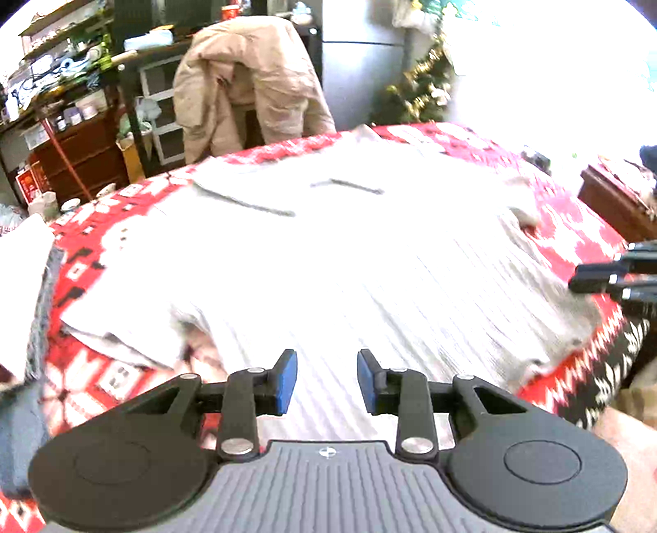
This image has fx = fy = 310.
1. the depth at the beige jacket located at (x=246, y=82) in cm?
The beige jacket located at (x=246, y=82) has a depth from the camera of 85.2 cm.
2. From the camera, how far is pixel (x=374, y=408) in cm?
Pixel (x=374, y=408) has a depth from the camera of 10.2 cm.
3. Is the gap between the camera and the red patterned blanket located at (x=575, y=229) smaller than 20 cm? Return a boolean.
False
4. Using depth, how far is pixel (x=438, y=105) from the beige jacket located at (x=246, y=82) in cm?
The distance separating pixel (x=438, y=105) and the beige jacket located at (x=246, y=82) is roughly 96.3 cm.
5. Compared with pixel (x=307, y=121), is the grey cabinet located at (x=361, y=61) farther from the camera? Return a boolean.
True
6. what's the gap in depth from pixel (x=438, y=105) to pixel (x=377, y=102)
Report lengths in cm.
The difference in camera distance, pixel (x=377, y=102) minus pixel (x=438, y=105), is 22.2 cm.
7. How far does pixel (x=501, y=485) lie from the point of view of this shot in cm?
The distance from the camera to pixel (x=501, y=485) is 4.0 cm.
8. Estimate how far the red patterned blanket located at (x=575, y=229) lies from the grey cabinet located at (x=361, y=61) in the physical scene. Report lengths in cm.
The 3D distance between the grey cabinet located at (x=361, y=61) and the red patterned blanket located at (x=575, y=229) comes to 147.2 cm.
